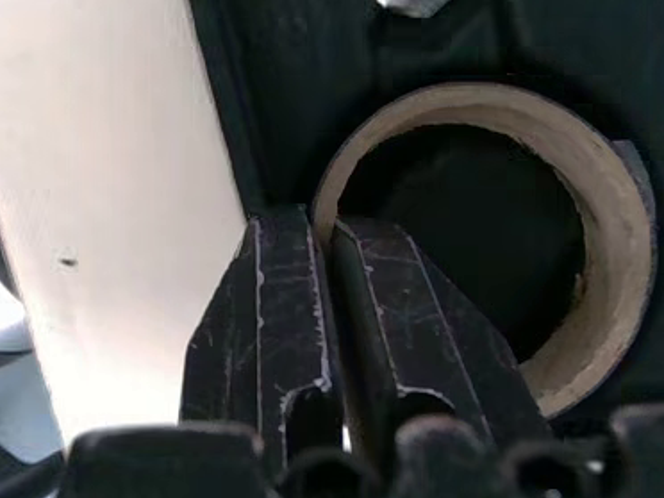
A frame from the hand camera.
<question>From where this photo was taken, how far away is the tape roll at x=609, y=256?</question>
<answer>Roughly 11.1 cm.</answer>
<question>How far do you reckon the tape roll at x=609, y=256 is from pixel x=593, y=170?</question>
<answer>Roughly 1.3 cm.</answer>
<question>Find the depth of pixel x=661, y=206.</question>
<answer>Roughly 11.1 cm.</answer>
